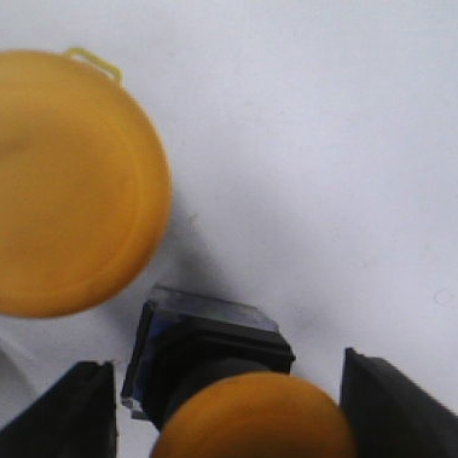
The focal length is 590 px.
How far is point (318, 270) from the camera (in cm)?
17.6
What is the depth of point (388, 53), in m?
0.166
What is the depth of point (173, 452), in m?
0.100
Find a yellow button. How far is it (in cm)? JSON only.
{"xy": [33, 184], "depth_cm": 8.3}
